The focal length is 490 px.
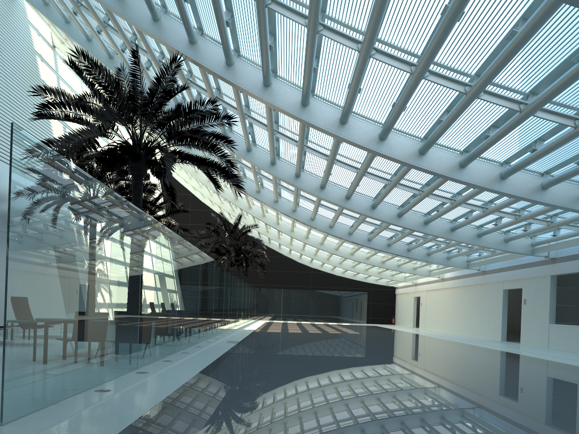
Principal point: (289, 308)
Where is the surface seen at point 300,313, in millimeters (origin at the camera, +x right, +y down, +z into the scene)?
(910, 385, 40707)

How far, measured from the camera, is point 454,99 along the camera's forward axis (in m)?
9.13

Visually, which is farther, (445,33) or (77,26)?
(77,26)

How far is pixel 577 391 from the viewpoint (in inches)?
308

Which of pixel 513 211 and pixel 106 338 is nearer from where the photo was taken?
pixel 106 338

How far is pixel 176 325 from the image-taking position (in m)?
11.1

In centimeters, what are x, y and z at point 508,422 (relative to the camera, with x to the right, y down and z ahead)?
(238, 124, 536)

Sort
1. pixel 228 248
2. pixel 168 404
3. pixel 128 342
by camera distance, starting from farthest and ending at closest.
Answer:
pixel 228 248
pixel 128 342
pixel 168 404

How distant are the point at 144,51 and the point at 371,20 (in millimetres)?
9389

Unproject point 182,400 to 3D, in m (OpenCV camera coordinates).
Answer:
(-1.29, 1.11, 5.92)

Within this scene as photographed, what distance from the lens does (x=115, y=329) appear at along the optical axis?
710 cm

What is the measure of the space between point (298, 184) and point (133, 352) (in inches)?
427

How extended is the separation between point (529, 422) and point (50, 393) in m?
5.17

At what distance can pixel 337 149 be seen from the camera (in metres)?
12.9

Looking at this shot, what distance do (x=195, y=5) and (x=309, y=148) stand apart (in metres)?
5.06

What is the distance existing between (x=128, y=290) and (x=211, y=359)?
3340 mm

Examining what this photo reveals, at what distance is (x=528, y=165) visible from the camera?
1006 cm

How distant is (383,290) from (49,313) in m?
38.5

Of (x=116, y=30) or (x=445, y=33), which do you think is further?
(x=116, y=30)

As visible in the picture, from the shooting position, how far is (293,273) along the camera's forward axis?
42.0 metres

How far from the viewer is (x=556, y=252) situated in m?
17.2

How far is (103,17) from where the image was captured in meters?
14.1

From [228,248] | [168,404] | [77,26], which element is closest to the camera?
[168,404]
